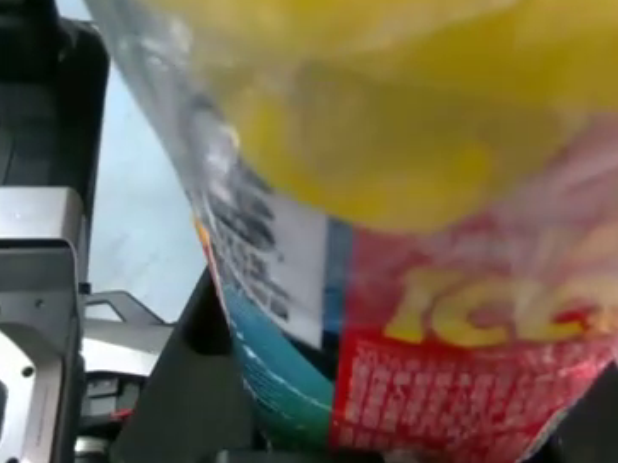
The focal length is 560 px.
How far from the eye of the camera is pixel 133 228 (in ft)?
3.829

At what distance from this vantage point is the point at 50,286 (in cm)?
42.0

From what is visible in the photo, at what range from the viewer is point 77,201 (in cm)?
45.1

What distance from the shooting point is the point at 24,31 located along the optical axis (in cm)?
45.0

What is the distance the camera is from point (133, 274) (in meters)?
1.114

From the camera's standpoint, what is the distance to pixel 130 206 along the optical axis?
119.5 centimetres

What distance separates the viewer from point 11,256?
419 millimetres

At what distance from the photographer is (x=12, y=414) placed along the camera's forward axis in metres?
0.361

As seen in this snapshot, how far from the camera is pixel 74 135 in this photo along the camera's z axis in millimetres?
480
